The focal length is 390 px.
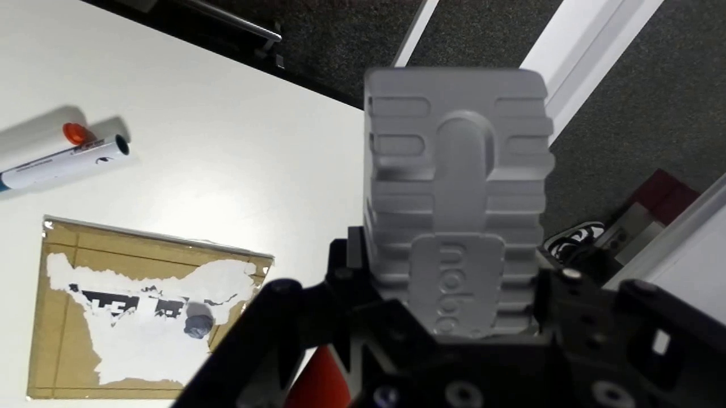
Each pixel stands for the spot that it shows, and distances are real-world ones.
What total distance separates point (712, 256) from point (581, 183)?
1.44 metres

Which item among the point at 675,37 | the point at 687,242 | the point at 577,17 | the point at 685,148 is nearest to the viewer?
the point at 687,242

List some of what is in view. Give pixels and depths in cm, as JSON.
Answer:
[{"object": "flat brown board", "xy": [54, 340], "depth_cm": 43.2}, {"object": "grey block eraser", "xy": [459, 187], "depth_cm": 12.3}, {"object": "smooth white table", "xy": [227, 124], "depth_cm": 33.3}]

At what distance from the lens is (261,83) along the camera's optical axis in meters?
0.32

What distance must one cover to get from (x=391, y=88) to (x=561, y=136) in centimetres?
152.1

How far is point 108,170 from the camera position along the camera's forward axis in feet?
1.09

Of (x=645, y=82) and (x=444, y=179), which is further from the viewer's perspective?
(x=645, y=82)

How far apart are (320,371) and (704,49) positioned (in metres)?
1.65

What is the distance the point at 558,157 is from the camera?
1.49 m

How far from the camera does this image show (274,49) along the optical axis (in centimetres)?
98.8

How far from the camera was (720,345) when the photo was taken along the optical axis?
0.307 feet

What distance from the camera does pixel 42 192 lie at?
330 mm

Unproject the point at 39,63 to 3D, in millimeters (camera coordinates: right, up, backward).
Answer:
(-224, 99, -273)

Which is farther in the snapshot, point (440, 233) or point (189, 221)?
point (189, 221)

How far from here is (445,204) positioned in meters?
0.12

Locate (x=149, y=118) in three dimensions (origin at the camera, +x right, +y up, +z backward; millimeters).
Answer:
(-168, 69, -314)

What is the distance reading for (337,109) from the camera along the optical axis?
0.35m

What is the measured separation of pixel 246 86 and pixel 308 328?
0.823ft
